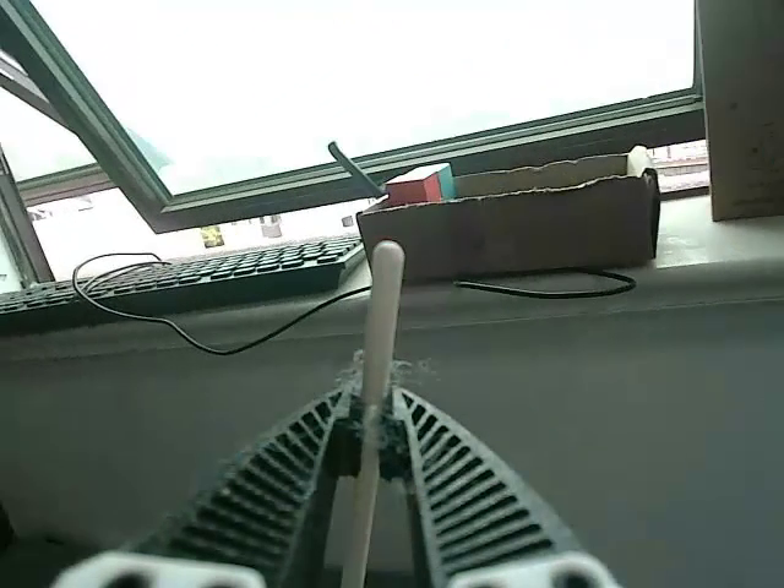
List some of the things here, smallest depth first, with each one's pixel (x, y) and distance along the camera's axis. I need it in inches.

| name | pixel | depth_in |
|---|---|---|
| brown cardboard box | [603, 211] | 12.2 |
| brown cardboard box | [742, 42] | 13.4 |
| black keyboard | [314, 267] | 15.4 |

